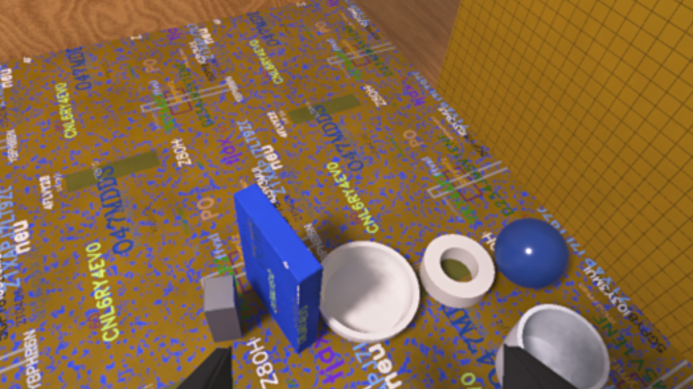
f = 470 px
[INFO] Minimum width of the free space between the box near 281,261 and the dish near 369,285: 1.1 centimeters
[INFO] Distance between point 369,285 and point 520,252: 12.0 centimeters
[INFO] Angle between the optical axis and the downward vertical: 37 degrees
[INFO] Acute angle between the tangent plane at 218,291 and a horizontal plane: 0 degrees
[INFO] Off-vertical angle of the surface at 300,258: 90 degrees
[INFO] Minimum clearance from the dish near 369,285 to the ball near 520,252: 6.9 centimeters
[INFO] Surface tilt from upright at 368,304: 90 degrees
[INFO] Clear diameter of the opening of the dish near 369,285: 7.2 centimeters
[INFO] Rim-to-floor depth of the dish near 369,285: 1.7 centimeters
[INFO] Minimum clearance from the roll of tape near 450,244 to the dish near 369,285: 1.1 centimeters
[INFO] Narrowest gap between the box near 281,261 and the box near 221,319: 1.6 centimeters
